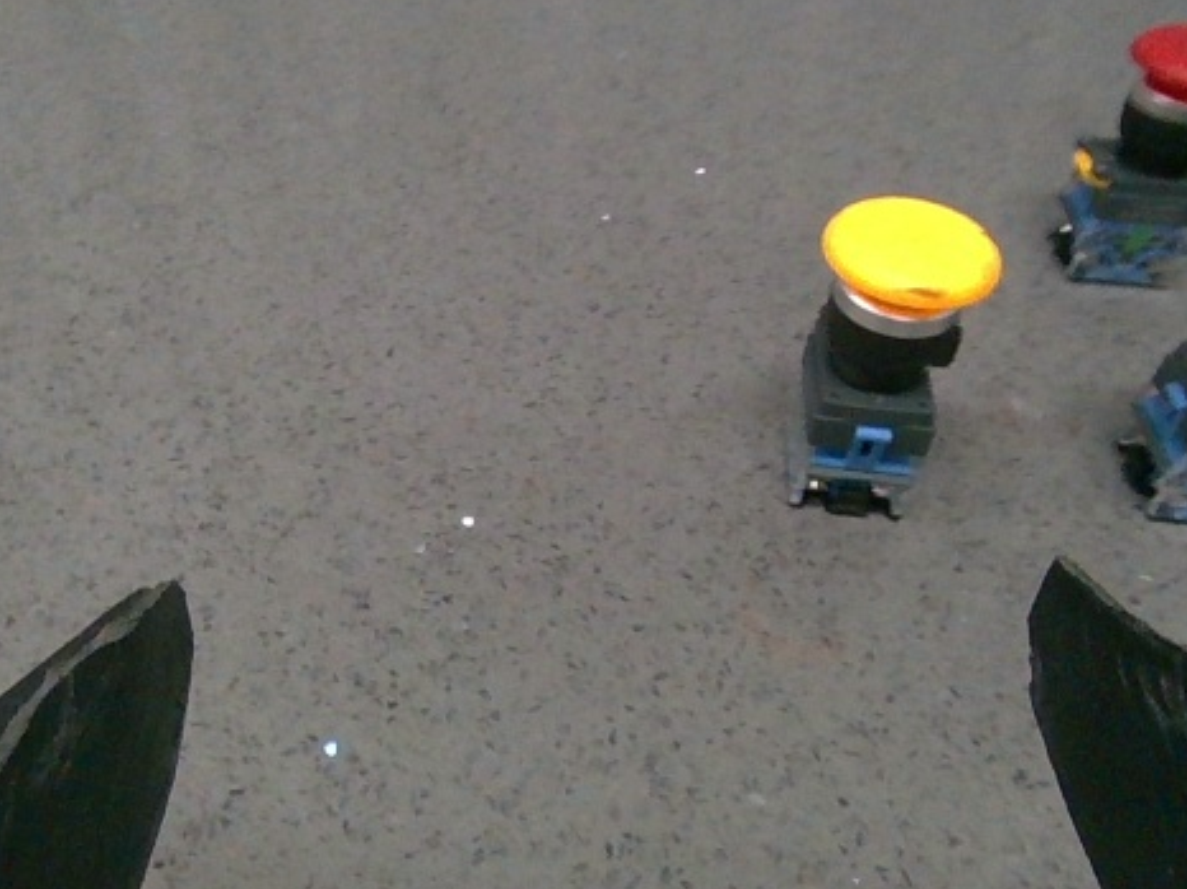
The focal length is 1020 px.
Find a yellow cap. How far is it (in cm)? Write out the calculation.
Pixel: (913, 256)
Edge pixels: (826, 256), (999, 256)
Size in pixels = 999 − 826 = 173 px
True size ≈ 3.7 cm
Distance from the camera = focal length × true size / size in pixels = 1020 × 3.7 / 173 = 21.8 cm
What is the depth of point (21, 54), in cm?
49.2
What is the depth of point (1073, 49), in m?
0.473
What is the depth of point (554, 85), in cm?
45.4
